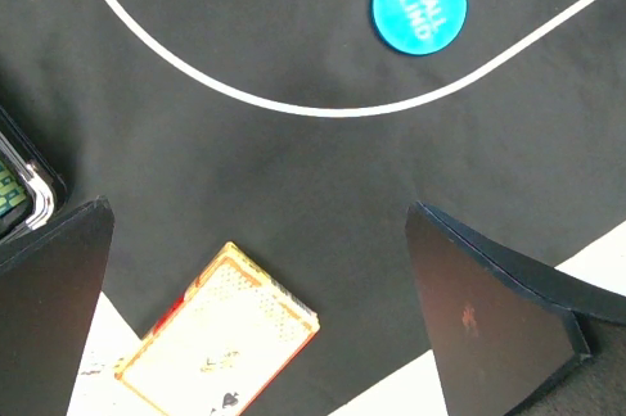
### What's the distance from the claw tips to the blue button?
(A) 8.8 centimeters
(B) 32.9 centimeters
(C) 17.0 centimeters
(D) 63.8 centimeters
(C) 17.0 centimeters

